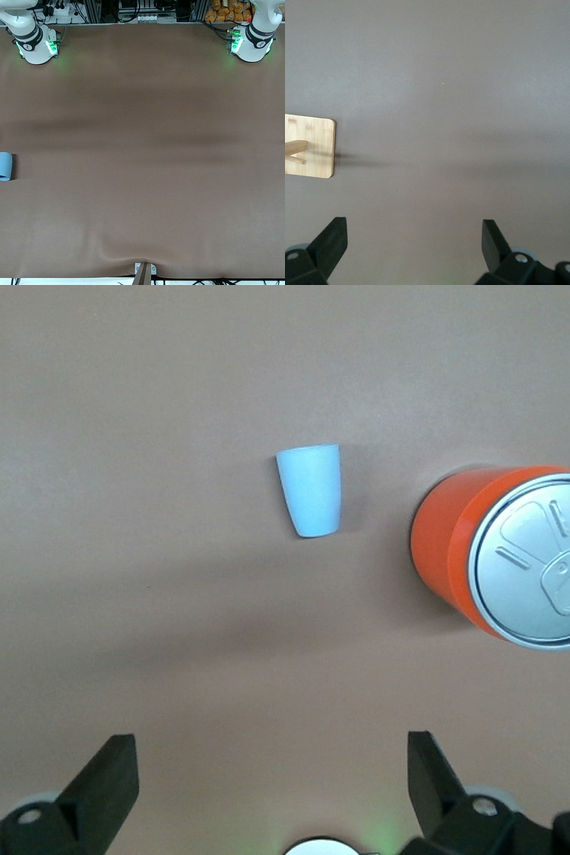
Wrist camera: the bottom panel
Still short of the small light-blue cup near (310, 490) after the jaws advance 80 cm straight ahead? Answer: No.
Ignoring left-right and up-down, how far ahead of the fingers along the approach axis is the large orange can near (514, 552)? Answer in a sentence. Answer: The gripper's remaining advance to be level with the large orange can near (514, 552) is 10.1 in.
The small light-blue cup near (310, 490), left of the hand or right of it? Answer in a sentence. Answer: Measured against the claw, the small light-blue cup near (310, 490) lies right.
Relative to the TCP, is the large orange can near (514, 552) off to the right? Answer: Yes.
